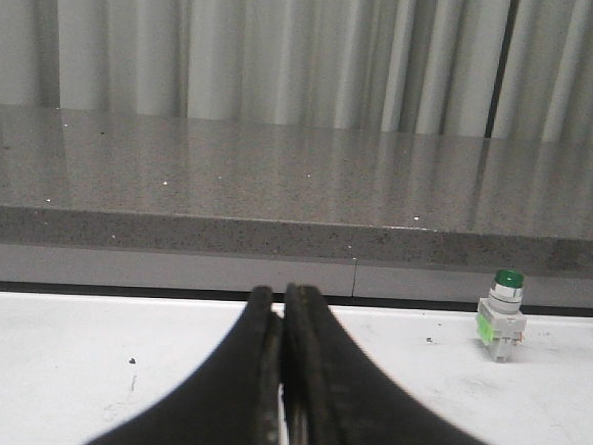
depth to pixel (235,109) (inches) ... 44.2
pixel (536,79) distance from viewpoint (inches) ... 44.3
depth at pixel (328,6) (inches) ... 41.7
